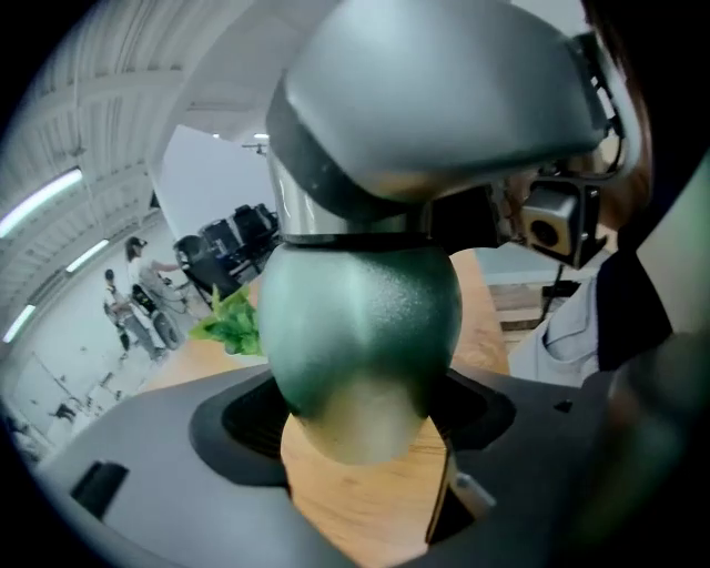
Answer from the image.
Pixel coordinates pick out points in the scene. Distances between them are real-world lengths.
d(pixel x=409, y=160, pixel x=462, y=163):
0.01m
camera-to-pixel x=389, y=134 distance:
0.03m
pixel x=462, y=163 z-depth:
0.03m
estimated depth of pixel x=340, y=171:
0.04m
